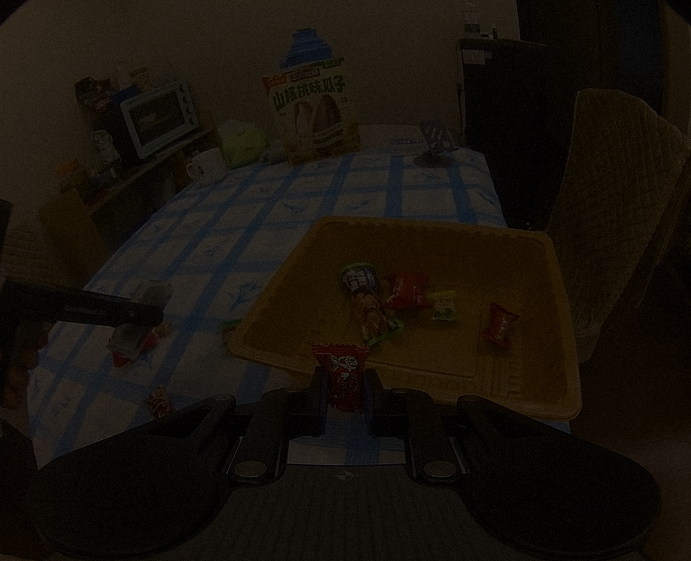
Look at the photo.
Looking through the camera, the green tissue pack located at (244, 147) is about 83.0 cm away.
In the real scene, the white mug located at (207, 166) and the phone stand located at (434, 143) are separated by 57.3 cm, point to point.
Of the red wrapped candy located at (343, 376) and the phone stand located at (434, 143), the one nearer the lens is the red wrapped candy.
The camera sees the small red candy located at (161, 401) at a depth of 28.3 cm.
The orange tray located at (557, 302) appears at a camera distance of 23.3 cm.
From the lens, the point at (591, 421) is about 83.1 cm away.
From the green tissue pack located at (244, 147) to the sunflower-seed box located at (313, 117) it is 26.3 cm.
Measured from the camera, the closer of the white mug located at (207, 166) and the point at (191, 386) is the point at (191, 386).
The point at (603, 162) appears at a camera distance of 56.1 cm.
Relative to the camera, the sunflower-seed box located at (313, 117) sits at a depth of 67.8 cm.
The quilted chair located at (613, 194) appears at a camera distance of 54.3 cm.
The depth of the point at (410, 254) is 36.6 cm.
